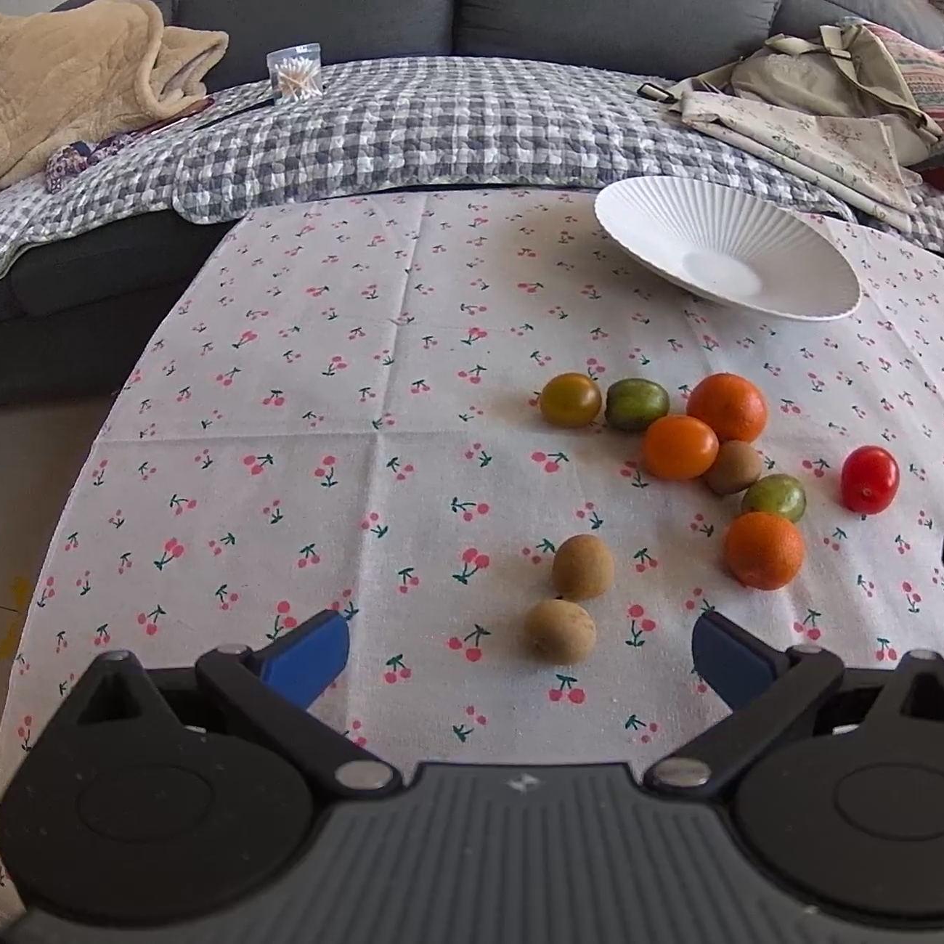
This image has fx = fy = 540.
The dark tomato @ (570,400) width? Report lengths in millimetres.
33 millimetres

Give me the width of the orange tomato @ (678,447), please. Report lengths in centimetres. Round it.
4 centimetres

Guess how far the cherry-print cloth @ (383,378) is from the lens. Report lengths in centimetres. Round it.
30 centimetres

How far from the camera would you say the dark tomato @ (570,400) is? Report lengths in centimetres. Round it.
27 centimetres

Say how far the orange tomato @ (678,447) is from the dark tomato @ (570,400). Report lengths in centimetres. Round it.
6 centimetres

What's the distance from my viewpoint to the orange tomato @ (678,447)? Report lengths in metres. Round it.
0.25 metres

